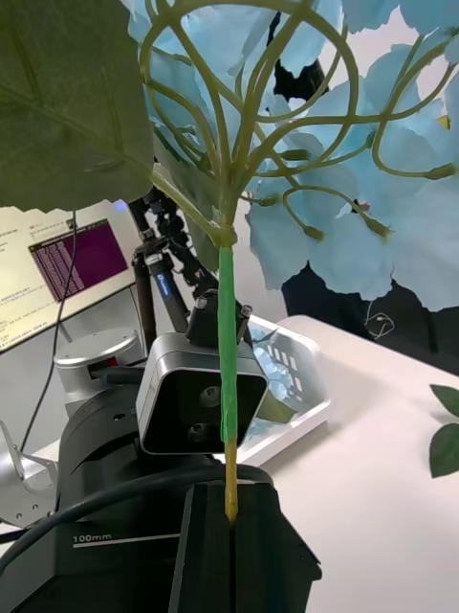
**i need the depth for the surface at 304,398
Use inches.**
23

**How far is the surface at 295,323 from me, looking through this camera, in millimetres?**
898

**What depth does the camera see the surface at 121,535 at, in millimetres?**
132

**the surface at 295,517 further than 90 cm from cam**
no

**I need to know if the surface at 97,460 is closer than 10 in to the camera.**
yes

